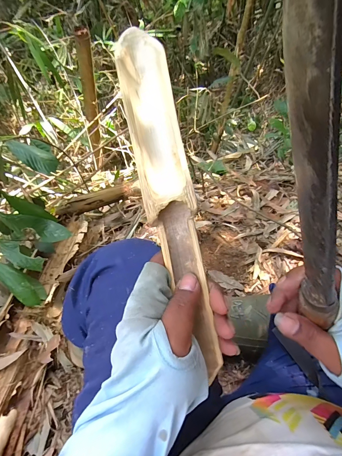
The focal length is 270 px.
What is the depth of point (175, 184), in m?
0.208
